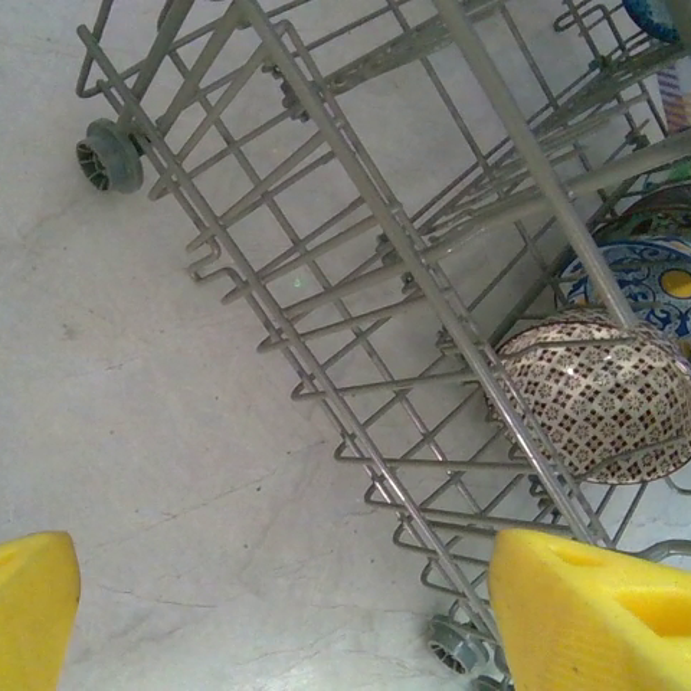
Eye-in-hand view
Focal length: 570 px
For the fingertips to be even with the bowl near 608,396, the arm must advance twenty-one centimetres.
To grasp the bowl near 608,396, the jaws have to slide right.
